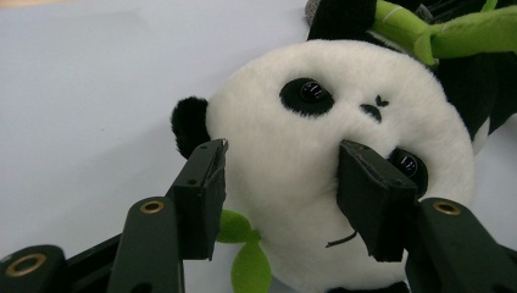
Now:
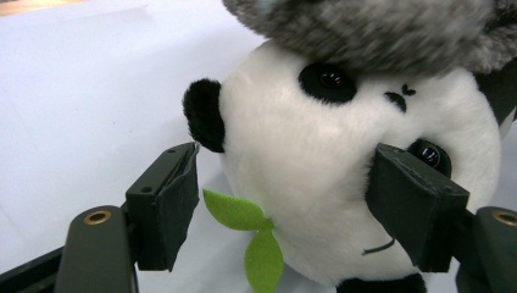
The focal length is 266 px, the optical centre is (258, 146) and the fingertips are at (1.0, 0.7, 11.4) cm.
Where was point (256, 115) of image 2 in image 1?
[240, 130]
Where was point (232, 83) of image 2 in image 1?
[218, 100]
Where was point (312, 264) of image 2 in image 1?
[298, 274]
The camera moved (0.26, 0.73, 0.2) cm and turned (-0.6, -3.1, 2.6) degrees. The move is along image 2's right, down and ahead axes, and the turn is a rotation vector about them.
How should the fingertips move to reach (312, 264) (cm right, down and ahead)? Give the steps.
Match in image 1: (298, 274)
Lens distortion: small
With the camera's turn undone = (298, 274) rotated by (0.6, 3.1, -2.6) degrees = (318, 270)
Shift in x = 318 - 312 = 6 px, too small to triangulate
Depth ≈ 10.7 cm
Right of the camera = (x - centre x) × depth / focal length = (312 - 258) × 10.7 / 266 = 2.2 cm
Down from the camera = (y - centre y) × depth / focal length = (264 - 146) × 10.7 / 266 = 4.7 cm
From the fingertips = (right, down, depth) - fingertips = (2.2, 4.7, 10.7) - (1.0, 0.7, 11.4) = (1.2, 4.0, -0.7) cm
Would closing now pinch that exact spot? no
